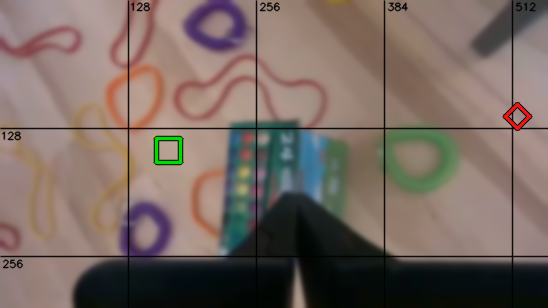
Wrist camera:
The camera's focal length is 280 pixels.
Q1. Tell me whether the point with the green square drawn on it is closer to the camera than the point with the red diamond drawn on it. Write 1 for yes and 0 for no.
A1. 0

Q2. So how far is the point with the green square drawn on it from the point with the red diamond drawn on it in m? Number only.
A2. 0.265

